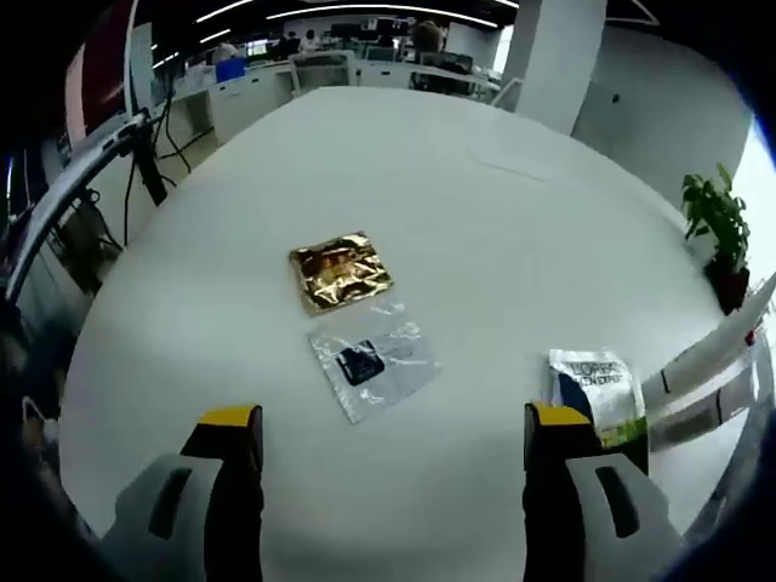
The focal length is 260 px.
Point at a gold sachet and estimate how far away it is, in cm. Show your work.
Pixel: (341, 269)
Endpoints: (300, 284), (378, 258)
Span in the image = sqrt((378 - 300)**2 + (284 - 258)**2) = 82 px
Actual span ~ 6.2 cm
Depth = focal length * actual span / span in the image = 260 * 6.2 / 82 = 19.7 cm
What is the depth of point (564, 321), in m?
0.176
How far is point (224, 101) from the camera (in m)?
1.496
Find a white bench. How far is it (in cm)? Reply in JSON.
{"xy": [485, 207], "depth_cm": 25.6}
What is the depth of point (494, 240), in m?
0.223
